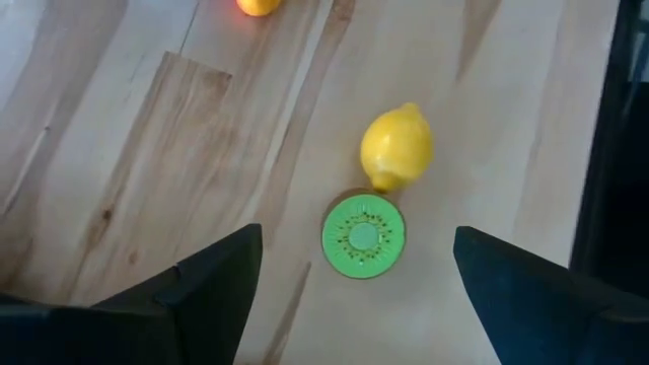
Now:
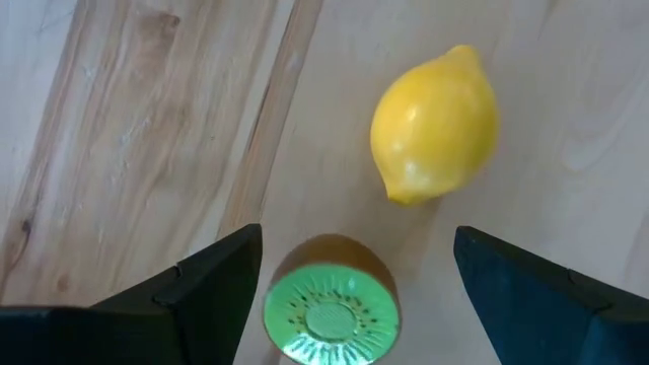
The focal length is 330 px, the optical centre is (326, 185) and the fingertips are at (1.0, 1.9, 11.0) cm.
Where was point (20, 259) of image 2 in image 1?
[100, 239]
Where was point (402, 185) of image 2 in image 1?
[381, 179]
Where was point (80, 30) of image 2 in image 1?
[161, 79]
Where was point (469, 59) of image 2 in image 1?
[414, 110]
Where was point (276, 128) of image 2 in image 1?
[295, 148]
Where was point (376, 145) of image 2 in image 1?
[365, 157]
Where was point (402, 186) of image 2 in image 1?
[381, 179]
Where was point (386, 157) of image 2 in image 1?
[371, 164]
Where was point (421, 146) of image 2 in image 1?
[392, 157]
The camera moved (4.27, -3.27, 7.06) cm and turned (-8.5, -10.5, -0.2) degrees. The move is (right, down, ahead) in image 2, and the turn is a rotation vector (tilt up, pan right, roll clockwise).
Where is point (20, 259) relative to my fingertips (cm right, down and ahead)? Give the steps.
Match in image 1: (100, 239)
Lens distortion: small
Corrected for the turn = (100, 239) rotated by (8.5, 10.5, 0.2) degrees = (182, 186)
Shift in x = 182 - 20 = 162 px
Pixels from centre = 182 - 326 = -144 px
Depth = (focal length · move right - pixels from centre · move ahead) / shift = (330 · 4.27 - (-144) · 7.06) / 162 = (1409.1 - (-1016.64)) / 162 = 2425.74 / 162 = 15.0 cm
Right of the camera ≈ -14.1 cm
Down from the camera ≈ 3.4 cm
From the fingertips = (right, down, depth) - fingertips = (-14.1, 3.4, 15.0) - (1.0, 1.9, 11.0) = (-15.1, 1.5, 4.0) cm
Between the fingers? no
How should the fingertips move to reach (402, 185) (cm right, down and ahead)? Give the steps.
Match in image 1: (381, 179)
Lens distortion: small
Corrected for the turn = (381, 179) rotated by (8.5, 10.5, 0.2) degrees = (447, 128)
Shift in y = 128 - 185 = -57 px
Pixels from centre = 128 - 185 = -57 px
Depth = (focal length · move down - pixels from centre · move ahead) / shift = (330 · (-3.27) - (-57) · 7.06) / (-57) = (-1079.1 - (-402.42)) / (-57) = -676.68 / (-57) = 11.9 cm
Right of the camera = (x - centre x) · depth / focal length = (402 - 326) · 11.9 / 330 = 2.7 cm
Down from the camera = (y - centre y) · depth / focal length = (185 - 185) · 11.9 / 330 = 0.0 cm
From the fingertips = (right, down, depth) - fingertips = (2.7, 0.0, 11.9) - (1.0, 1.9, 11.0) = (1.7, -1.9, 0.9) cm
Between the fingers? no
